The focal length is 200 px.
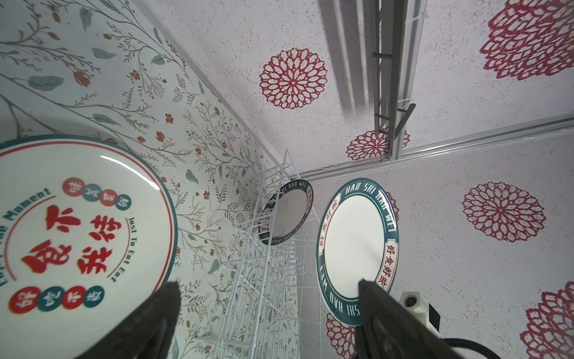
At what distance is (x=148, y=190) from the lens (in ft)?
0.896

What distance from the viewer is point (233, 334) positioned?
38.6cm

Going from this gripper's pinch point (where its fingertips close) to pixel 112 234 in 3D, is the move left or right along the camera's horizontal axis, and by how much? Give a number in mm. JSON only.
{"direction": "left", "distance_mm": 185}

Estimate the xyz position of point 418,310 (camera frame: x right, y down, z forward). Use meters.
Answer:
(0.221, 0.183, 0.297)

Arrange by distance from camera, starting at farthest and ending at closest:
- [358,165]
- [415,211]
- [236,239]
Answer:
1. [358,165]
2. [415,211]
3. [236,239]

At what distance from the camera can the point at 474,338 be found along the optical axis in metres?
0.539

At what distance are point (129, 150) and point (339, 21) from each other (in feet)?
1.412

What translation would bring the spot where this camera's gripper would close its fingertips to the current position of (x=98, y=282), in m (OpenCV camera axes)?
(-0.183, 0.055, 0.122)

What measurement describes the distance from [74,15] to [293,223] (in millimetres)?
462

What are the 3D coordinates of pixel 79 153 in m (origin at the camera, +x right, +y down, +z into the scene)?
(-0.203, -0.025, 0.214)

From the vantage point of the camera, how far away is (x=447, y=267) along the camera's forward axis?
611 mm

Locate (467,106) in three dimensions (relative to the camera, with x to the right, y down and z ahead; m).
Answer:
(0.559, -0.189, 0.567)

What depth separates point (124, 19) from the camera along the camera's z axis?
0.300 m

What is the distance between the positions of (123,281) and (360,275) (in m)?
0.306

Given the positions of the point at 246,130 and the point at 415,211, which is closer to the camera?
the point at 246,130

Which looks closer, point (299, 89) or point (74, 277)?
point (74, 277)

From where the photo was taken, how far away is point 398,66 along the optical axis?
323 millimetres

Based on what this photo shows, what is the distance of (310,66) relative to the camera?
47.6 centimetres

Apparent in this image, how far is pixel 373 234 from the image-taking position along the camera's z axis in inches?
12.03

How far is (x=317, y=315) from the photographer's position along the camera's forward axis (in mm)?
717

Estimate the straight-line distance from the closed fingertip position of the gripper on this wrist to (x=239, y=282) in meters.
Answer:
0.372

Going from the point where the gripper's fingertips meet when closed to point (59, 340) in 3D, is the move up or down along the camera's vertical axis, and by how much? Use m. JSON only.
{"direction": "down", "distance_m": 0.089}

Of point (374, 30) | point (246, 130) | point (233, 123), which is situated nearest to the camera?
point (374, 30)

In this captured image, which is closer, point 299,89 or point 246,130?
point 299,89

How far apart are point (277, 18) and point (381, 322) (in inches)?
18.25

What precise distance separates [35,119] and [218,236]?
0.945ft

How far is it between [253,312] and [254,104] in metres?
0.498
